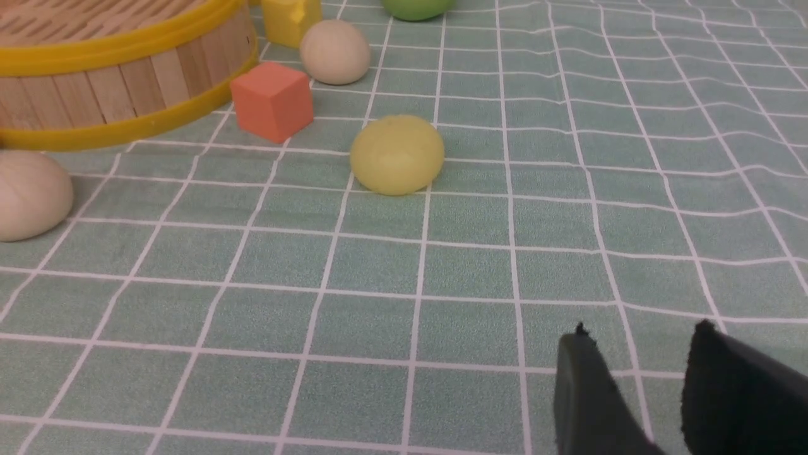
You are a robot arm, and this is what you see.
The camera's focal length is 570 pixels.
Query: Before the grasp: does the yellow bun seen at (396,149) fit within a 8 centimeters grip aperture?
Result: yep
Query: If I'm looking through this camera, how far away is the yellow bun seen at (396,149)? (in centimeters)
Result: 29.8
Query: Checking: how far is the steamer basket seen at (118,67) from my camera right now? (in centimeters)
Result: 33.2
